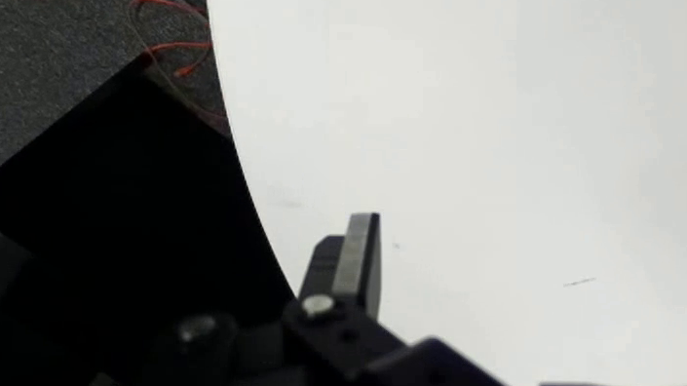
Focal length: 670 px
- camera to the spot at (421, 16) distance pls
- Somewhere near 31.8 cm.
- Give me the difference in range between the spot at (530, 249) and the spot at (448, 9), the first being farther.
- 7.6 cm behind.
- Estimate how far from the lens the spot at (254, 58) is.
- Roughly 36.5 cm.
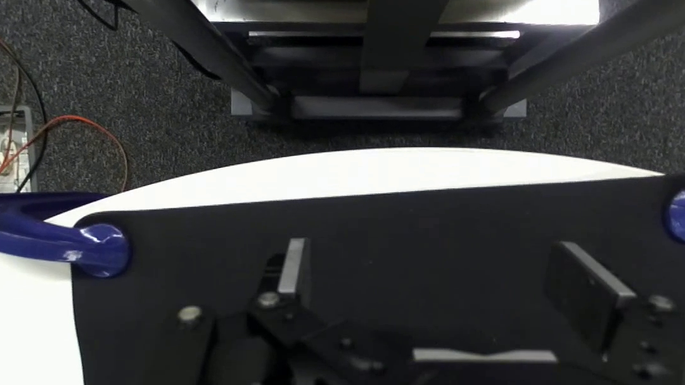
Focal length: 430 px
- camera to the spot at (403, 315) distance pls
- Somewhere near 24.6 cm.
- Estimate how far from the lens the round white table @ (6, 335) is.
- Roughly 25.0 cm.
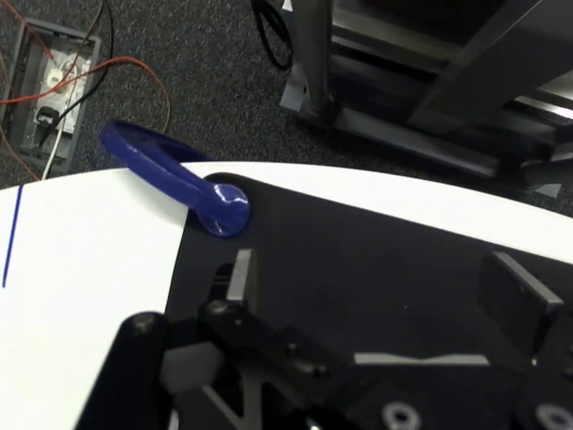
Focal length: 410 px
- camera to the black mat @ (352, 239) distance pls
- Somewhere near 23.0 cm.
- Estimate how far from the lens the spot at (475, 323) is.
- Roughly 22.6 cm.
